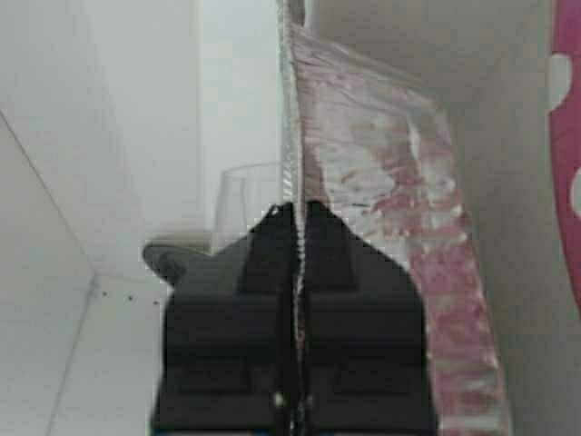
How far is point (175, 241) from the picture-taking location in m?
0.56

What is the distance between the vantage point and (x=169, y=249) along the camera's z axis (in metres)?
0.56
